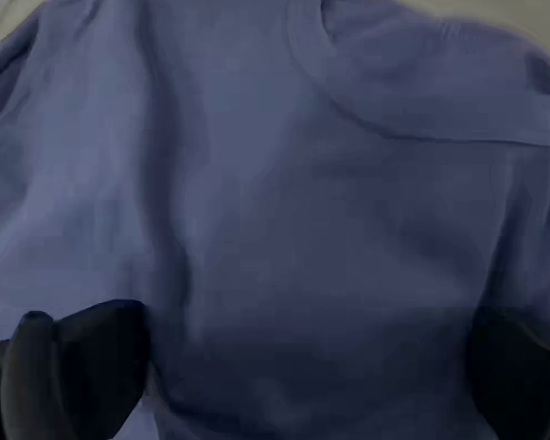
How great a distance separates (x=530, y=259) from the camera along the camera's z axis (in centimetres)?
8.1

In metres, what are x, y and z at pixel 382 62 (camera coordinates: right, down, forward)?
(0.041, -0.059, 0.104)

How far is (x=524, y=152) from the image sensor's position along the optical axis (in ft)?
0.29

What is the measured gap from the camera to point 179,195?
0.11m

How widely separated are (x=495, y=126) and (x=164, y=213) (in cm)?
12.4

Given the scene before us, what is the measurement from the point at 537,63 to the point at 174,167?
0.524 ft

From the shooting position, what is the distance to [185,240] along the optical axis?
10.5 centimetres

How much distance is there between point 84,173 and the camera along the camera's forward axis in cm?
11.9

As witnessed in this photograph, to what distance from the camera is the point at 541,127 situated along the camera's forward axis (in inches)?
3.46

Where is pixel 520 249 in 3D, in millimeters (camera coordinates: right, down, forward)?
(80, 13, 83)

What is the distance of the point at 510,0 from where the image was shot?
0.413ft

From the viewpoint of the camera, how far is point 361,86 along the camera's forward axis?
0.10 metres

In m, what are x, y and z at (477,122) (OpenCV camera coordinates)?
(0.073, -0.033, 0.094)

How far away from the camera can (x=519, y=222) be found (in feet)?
0.28
